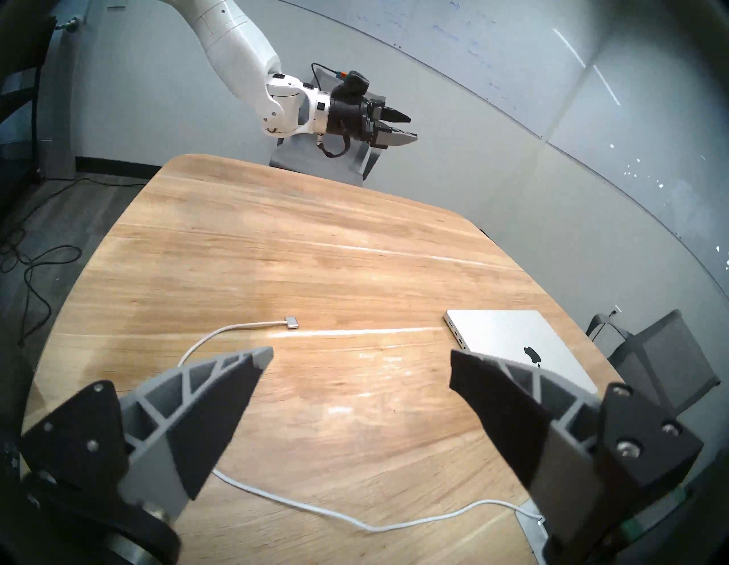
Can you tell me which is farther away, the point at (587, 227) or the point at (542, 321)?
The point at (587, 227).
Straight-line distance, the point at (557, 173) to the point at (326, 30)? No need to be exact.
88 inches.
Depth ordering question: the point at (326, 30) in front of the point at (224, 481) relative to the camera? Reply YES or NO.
NO.
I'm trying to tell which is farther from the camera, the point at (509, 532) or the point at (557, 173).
The point at (557, 173).
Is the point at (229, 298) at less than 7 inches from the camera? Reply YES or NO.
NO.
